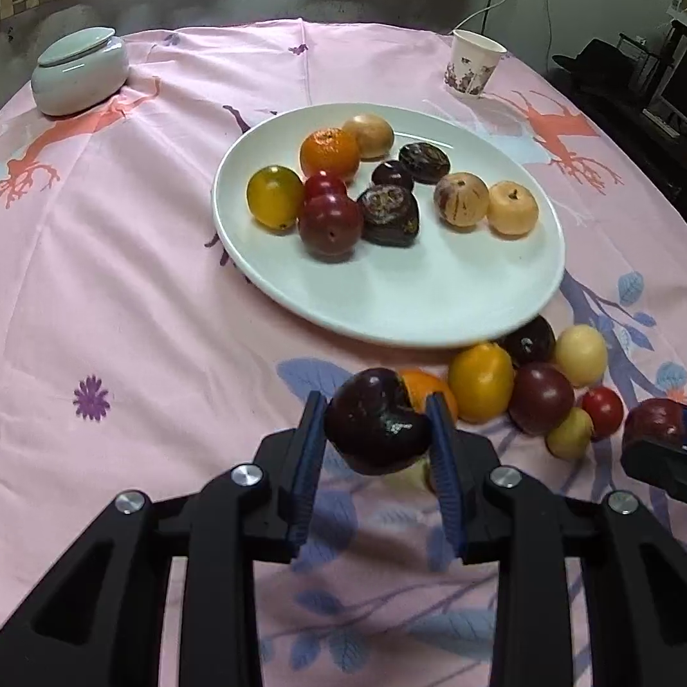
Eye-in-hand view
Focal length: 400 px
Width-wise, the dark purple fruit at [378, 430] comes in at 2.6 centimetres.
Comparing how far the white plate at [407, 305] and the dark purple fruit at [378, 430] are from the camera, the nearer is the dark purple fruit.
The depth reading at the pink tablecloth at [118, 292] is 21.6 centimetres.
